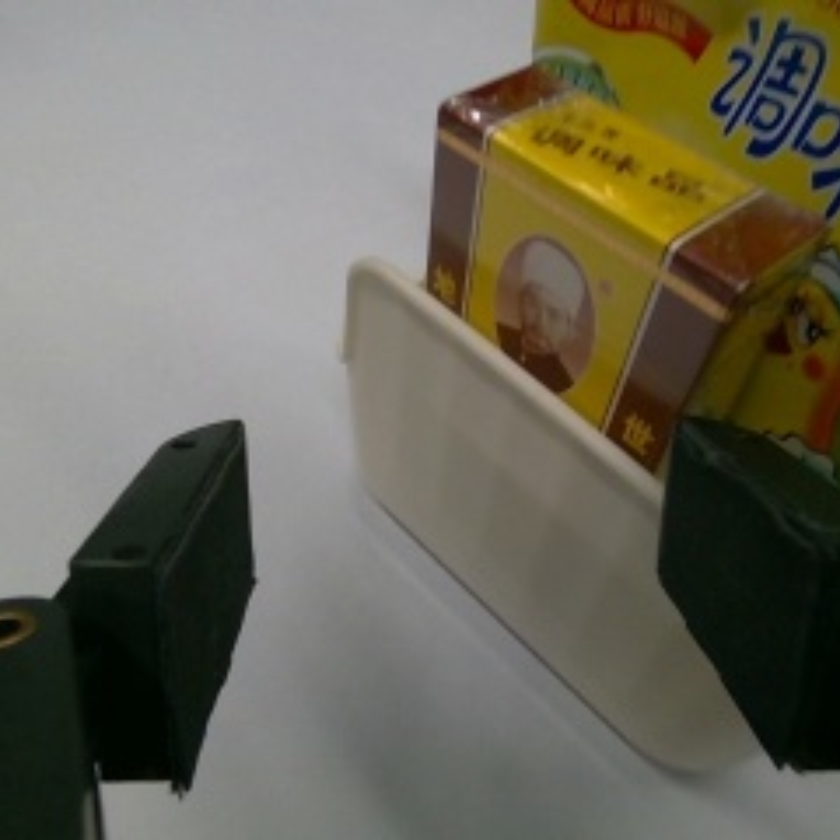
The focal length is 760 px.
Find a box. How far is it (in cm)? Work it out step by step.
Location: (610, 243)
Endpoints: (438, 130), (720, 332)
Span in the image = sqrt((720 - 438)^2 + (332 - 130)^2) = 347 px
Actual span: about 5.7 cm
Distance from the camera = focal length * actual span / span in the image = 760 * 5.7 / 347 = 12.5 cm
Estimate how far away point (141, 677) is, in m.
0.07
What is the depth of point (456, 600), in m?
0.21
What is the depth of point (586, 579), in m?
0.15
